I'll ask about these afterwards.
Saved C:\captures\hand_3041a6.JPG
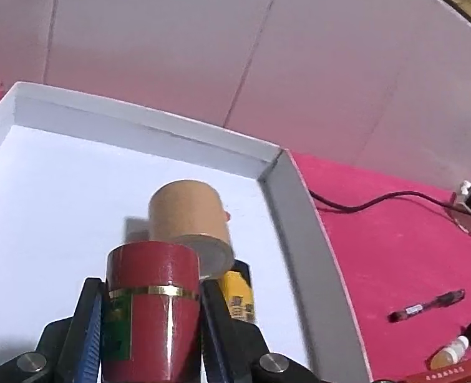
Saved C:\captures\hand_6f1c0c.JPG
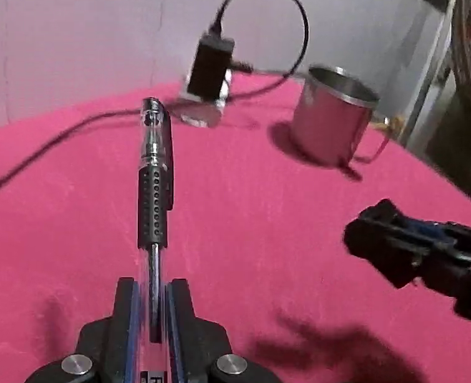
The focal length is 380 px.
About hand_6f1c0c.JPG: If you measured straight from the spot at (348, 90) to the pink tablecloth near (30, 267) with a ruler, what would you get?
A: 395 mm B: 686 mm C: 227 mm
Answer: A
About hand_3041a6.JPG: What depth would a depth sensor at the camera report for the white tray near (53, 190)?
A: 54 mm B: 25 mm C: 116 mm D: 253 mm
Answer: D
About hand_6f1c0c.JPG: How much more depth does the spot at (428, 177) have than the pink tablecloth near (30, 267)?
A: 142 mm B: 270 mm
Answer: B
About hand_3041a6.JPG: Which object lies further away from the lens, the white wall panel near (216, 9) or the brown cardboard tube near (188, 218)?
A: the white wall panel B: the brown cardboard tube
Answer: A
